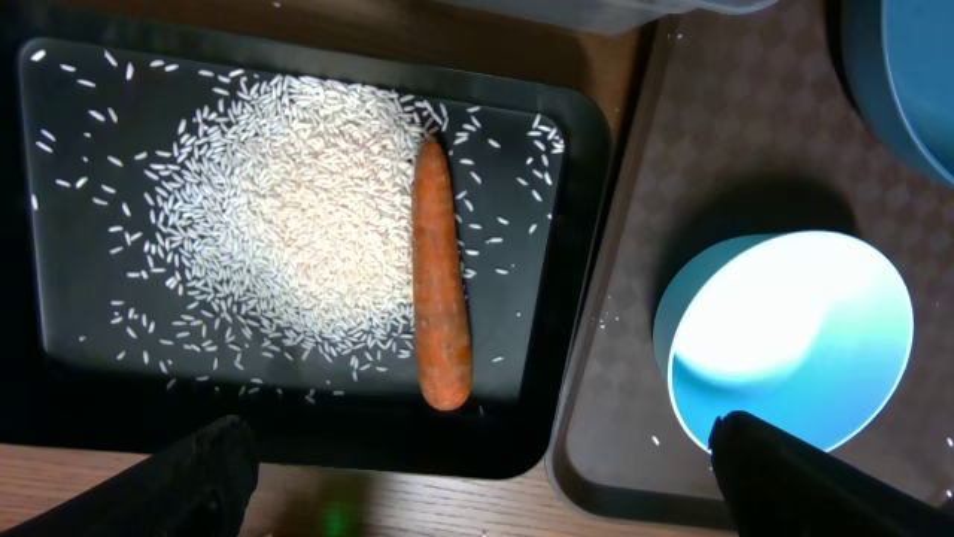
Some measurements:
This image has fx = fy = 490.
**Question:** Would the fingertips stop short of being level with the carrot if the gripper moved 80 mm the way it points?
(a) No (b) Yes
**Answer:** b

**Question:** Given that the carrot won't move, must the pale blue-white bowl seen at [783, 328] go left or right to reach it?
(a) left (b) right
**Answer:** a

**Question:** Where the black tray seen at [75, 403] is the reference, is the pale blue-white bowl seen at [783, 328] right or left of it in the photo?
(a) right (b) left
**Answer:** a

